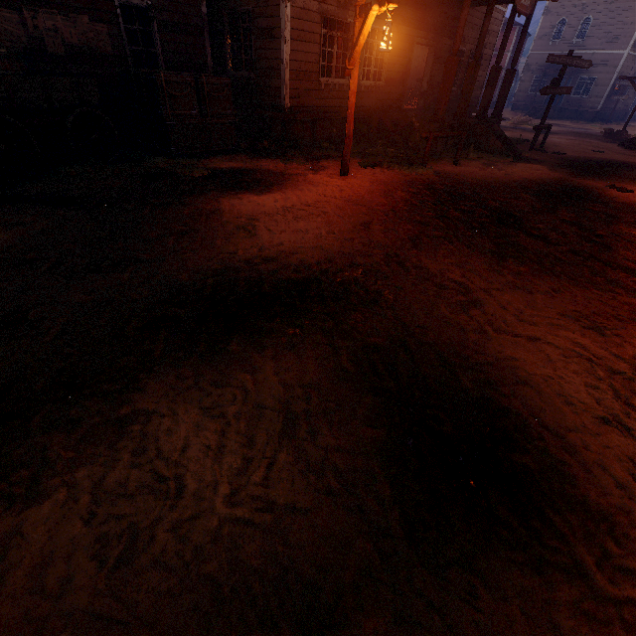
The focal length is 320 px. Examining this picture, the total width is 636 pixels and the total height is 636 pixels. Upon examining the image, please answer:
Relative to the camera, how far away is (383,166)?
9.01 metres

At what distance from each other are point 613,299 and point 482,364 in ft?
8.11

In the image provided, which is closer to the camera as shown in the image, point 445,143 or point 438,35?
point 445,143

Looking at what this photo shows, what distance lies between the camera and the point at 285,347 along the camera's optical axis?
112 inches

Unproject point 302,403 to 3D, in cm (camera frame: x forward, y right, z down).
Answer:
(234, -11, 63)

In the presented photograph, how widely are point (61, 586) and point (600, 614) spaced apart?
2523mm

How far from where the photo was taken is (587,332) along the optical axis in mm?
3291

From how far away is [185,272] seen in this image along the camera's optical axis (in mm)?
3777

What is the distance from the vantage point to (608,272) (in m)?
4.46

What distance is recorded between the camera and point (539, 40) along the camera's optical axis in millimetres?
30125

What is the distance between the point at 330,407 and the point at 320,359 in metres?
0.52

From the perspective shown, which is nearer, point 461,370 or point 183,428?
point 183,428

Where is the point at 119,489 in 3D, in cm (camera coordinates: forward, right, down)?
(181, -113, 97)

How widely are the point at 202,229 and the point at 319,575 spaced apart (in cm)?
455

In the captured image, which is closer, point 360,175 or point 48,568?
point 48,568

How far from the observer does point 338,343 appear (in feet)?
9.60

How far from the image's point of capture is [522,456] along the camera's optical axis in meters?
2.10

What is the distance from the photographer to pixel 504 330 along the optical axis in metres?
3.23

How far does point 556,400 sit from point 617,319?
6.12 ft

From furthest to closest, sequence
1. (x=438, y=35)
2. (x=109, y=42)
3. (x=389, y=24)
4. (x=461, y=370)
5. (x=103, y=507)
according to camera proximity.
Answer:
(x=438, y=35) → (x=109, y=42) → (x=389, y=24) → (x=461, y=370) → (x=103, y=507)

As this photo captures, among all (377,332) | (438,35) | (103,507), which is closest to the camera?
(103,507)

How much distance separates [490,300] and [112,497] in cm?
383

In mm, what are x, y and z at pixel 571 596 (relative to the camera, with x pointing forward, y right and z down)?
(1539, 1229, 1349)
